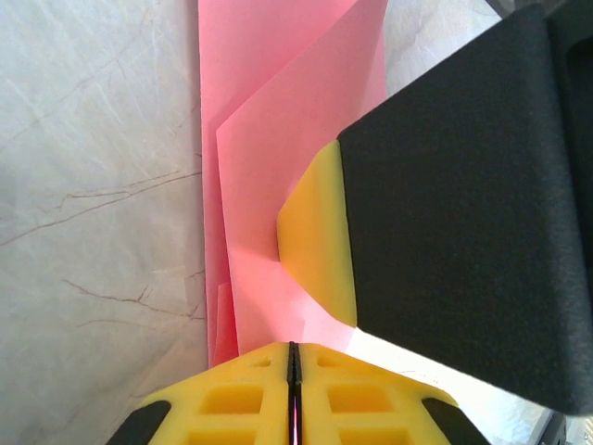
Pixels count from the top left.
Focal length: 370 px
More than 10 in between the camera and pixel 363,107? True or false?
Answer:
false
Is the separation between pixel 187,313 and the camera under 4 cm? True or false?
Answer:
false
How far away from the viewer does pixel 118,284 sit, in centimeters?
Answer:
That's 8 cm.
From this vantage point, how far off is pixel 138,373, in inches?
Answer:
It's 3 in away.
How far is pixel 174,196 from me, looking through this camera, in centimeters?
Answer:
It's 9 cm away.
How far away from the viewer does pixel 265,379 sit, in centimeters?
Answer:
Depth: 7 cm.
